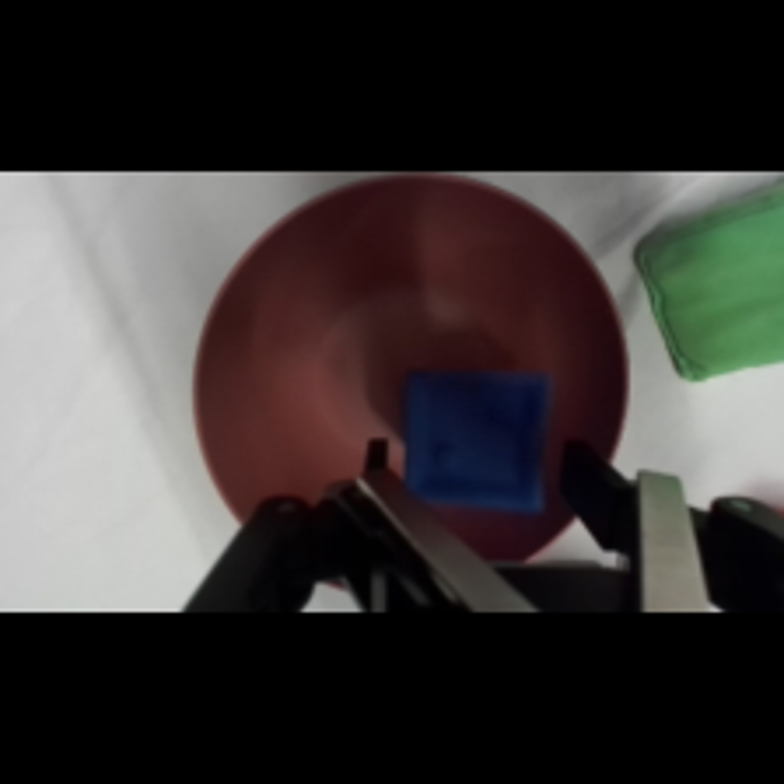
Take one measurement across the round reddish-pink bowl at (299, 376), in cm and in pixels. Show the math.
Real span: about 16.7 cm
Edges: (209, 325), (620, 393)
Span in pixels = sqrt((620 - 209)^2 + (393 - 325)^2) = 417 px
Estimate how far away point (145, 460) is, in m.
0.229
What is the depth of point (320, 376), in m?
0.219
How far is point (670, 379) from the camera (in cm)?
23.5
